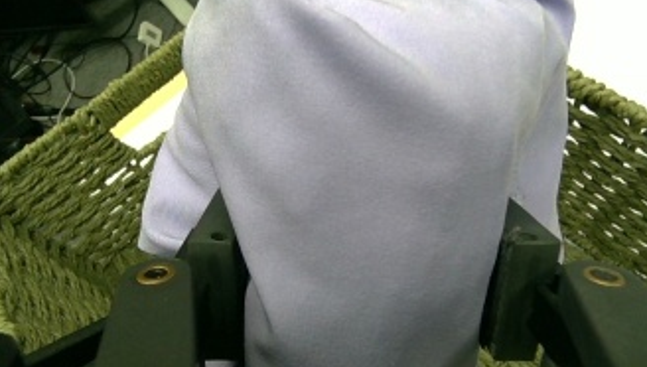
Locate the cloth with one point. [359, 188]
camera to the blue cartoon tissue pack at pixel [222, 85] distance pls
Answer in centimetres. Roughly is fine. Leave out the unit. No blue cartoon tissue pack in view.
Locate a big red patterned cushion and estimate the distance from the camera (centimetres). Not in this picture.
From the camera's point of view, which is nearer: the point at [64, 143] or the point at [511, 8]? point at [511, 8]
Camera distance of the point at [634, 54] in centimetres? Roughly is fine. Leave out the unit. 30
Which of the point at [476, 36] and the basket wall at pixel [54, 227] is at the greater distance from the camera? basket wall at pixel [54, 227]
